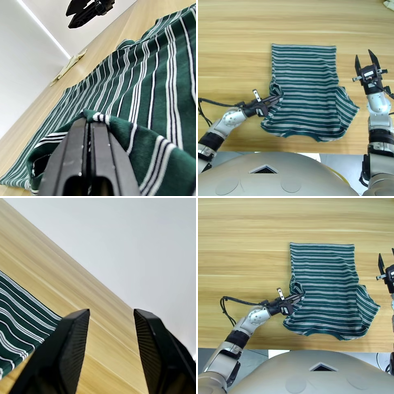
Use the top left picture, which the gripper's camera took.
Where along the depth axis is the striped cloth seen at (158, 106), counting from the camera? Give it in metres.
Roughly 0.121 metres from the viewpoint.
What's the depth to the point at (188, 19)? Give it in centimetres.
The point at (188, 19) sits about 17.8 centimetres away.
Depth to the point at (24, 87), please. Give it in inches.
29.1 inches, roughly.
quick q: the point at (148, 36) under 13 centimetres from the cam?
no
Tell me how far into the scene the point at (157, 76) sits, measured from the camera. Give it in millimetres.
Close to 158 millimetres.
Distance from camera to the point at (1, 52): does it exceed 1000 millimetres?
no
